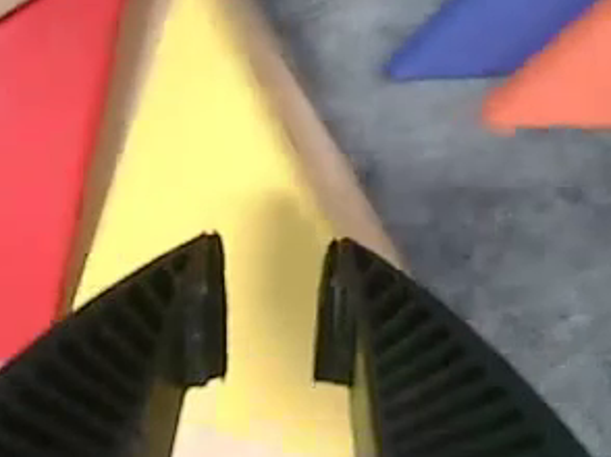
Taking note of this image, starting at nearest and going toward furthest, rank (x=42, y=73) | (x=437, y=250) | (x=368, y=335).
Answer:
1. (x=368, y=335)
2. (x=42, y=73)
3. (x=437, y=250)

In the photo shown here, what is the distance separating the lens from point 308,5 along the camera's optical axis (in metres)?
0.156

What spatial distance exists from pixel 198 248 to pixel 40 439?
1.48 inches

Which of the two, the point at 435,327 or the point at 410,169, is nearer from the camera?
the point at 435,327

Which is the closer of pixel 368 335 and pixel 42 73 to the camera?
pixel 368 335

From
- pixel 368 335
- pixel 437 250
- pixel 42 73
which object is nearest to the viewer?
pixel 368 335

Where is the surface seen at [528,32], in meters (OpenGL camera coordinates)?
(0.037, 0.033, -0.156)

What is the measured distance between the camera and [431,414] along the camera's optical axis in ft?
0.328

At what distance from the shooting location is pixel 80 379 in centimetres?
10.2

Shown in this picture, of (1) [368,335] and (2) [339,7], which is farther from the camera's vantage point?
(2) [339,7]

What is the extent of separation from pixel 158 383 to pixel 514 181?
84mm

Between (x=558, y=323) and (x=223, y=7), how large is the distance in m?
0.085

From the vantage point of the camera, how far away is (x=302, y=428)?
0.581 ft

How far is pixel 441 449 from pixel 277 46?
0.081 m

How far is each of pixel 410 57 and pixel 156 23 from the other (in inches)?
1.67

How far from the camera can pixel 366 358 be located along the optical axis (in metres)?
0.108

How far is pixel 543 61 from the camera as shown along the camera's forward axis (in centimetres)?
15.5

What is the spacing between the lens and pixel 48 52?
0.483 ft

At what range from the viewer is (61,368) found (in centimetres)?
10.3

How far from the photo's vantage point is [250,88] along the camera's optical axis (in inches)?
6.12

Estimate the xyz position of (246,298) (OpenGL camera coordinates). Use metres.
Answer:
(-0.010, -0.012, -0.168)

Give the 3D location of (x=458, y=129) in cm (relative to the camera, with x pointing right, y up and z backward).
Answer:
(2.6, 1.7, -16.4)
